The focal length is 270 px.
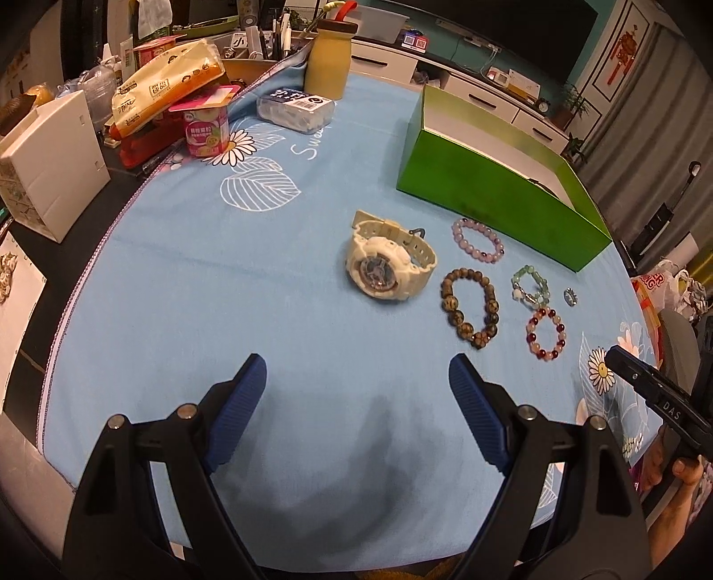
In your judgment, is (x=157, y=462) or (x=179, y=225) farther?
(x=179, y=225)

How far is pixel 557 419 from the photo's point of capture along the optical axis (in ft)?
0.552

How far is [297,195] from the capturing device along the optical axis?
231 millimetres

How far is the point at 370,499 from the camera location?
0.121 metres

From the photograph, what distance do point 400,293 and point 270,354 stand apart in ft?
0.299

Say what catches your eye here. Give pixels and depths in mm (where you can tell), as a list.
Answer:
- brown bead bracelet (468, 301)
- green bracelet (530, 284)
- small silver ring (571, 296)
- pink cup (206, 129): 210 mm
- green box (499, 186): 228 mm
- pink bead bracelet (477, 241)

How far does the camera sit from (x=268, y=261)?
189mm

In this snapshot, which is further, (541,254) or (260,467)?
(541,254)

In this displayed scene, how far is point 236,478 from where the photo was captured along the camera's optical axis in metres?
0.111

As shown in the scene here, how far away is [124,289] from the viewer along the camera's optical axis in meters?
0.147

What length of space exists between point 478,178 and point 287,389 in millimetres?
238

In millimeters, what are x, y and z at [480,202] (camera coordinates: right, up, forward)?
(126, 82, 250)

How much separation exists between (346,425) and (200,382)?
90 millimetres

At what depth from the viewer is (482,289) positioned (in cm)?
22.2

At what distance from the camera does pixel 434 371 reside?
0.568ft

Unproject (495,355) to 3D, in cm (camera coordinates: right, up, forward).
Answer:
(10.9, -5.7, 19.0)

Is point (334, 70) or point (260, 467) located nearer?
point (260, 467)

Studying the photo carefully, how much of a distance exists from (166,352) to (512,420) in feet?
0.593
